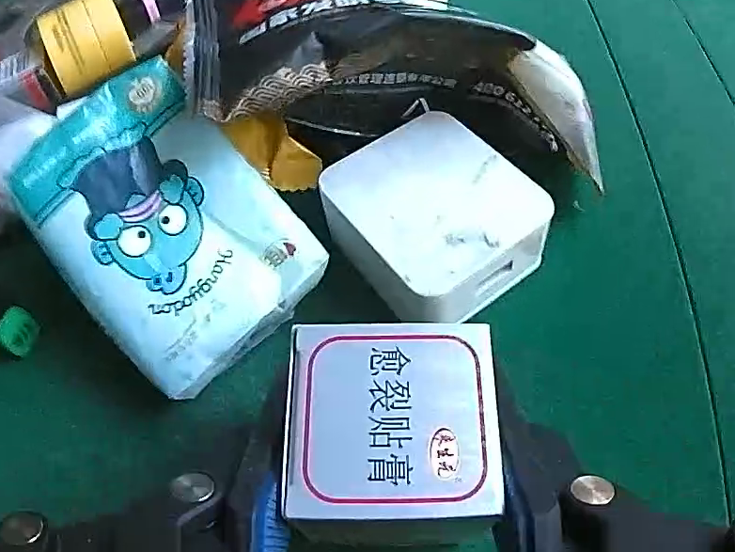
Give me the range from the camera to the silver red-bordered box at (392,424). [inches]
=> 3.5 inches
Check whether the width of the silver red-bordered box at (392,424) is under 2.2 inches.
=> yep
